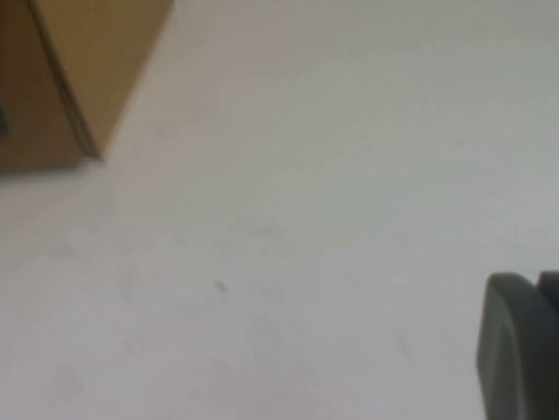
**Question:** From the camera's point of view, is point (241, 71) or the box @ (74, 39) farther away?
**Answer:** Probably point (241, 71).

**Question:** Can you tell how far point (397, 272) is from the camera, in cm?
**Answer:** About 34.7 centimetres.

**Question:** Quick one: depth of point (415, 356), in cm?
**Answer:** Point (415, 356) sits about 30.3 centimetres away.

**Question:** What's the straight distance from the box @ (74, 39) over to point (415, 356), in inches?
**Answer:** I get 13.2 inches.

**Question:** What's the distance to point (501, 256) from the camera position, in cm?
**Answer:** Roughly 34.3 centimetres.

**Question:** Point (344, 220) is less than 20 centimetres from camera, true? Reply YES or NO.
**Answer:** NO.

